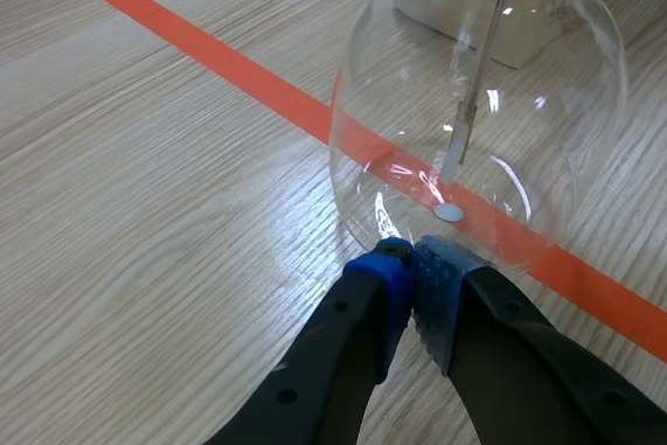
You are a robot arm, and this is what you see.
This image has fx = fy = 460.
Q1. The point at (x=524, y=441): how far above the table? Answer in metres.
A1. 0.069

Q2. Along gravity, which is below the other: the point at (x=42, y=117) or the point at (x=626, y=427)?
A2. point at (x=42, y=117)

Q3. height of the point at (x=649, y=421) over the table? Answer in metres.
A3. 0.091

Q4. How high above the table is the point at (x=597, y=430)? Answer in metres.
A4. 0.091

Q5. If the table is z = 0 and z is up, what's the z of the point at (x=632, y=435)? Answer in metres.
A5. 0.093

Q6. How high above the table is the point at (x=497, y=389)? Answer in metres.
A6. 0.065

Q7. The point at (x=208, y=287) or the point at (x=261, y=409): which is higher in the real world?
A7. point at (x=261, y=409)

